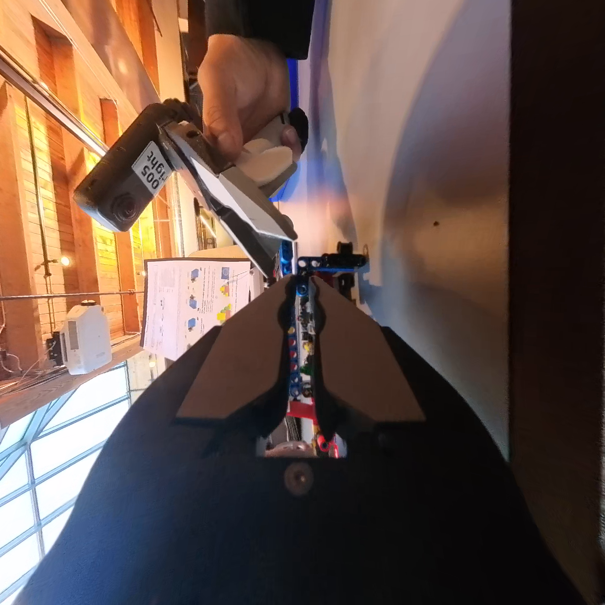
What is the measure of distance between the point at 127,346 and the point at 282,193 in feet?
15.663

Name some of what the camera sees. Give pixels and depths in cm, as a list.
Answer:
- instruction sheet (196, 304): 68.1 cm

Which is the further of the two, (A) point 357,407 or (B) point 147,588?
(A) point 357,407

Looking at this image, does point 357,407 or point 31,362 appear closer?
point 357,407

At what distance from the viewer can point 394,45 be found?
0.363 ft

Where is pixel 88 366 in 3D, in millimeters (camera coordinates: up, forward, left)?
(-703, 2795, 2354)

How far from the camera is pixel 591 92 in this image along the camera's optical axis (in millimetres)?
50

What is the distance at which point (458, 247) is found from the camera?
8.3 centimetres

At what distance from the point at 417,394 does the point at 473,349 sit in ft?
0.085

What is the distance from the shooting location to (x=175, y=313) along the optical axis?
71.7 cm

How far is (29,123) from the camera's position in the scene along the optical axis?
3.242 m

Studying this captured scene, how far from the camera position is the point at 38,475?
184.54 inches

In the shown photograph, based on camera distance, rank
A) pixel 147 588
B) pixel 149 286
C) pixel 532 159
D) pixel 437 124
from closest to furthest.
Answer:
1. pixel 147 588
2. pixel 532 159
3. pixel 437 124
4. pixel 149 286

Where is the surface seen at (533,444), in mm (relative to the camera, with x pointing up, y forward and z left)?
(-36, 64, -58)

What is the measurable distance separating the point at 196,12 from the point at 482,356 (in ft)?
4.178

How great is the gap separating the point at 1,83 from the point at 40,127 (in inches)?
34.35

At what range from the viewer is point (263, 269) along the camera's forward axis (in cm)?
25.8

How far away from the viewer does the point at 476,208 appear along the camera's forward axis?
75 millimetres
